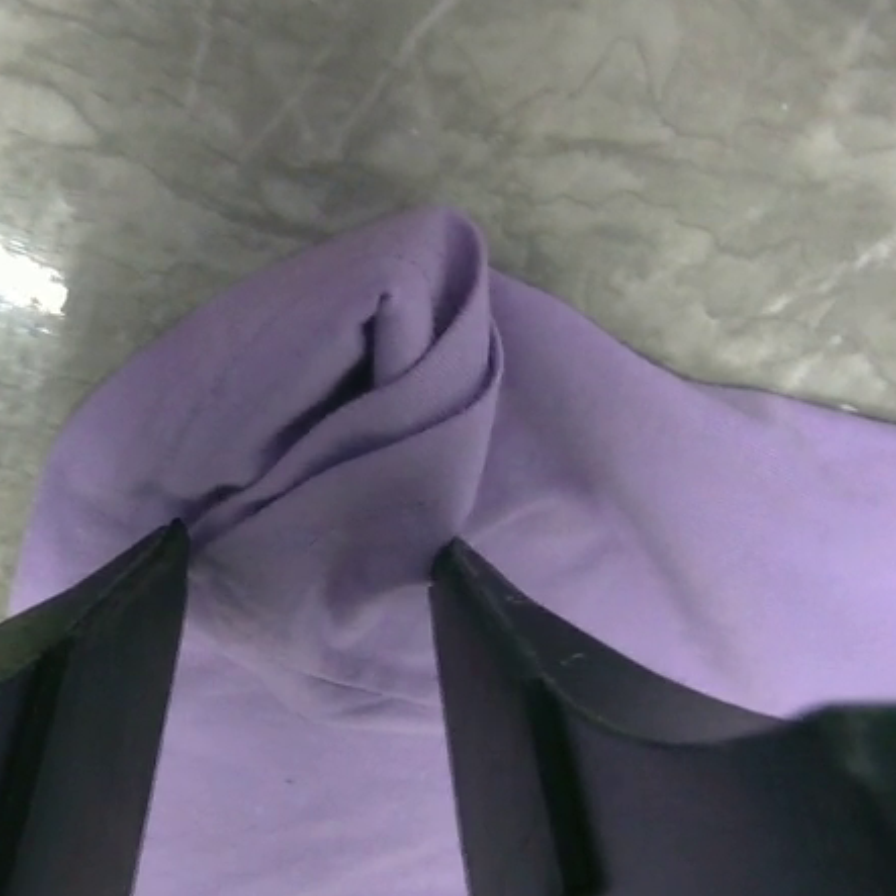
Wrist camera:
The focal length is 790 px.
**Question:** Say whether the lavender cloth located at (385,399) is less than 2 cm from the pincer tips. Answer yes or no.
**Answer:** no

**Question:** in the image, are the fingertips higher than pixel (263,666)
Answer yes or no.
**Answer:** yes

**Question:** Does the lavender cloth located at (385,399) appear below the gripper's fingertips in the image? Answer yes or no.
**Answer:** no

